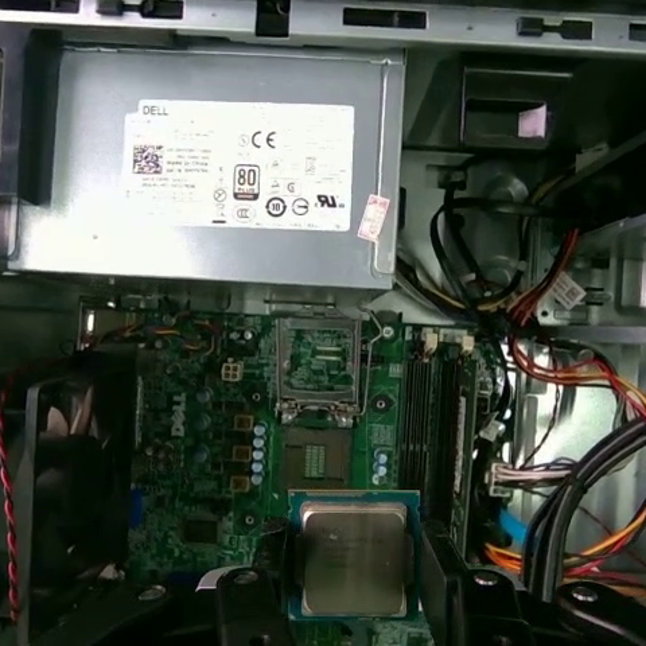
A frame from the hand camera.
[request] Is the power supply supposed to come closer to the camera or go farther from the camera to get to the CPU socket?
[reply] Farther
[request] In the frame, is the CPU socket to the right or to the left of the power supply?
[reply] Right
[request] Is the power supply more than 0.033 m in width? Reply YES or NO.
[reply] YES
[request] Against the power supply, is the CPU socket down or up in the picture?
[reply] Down
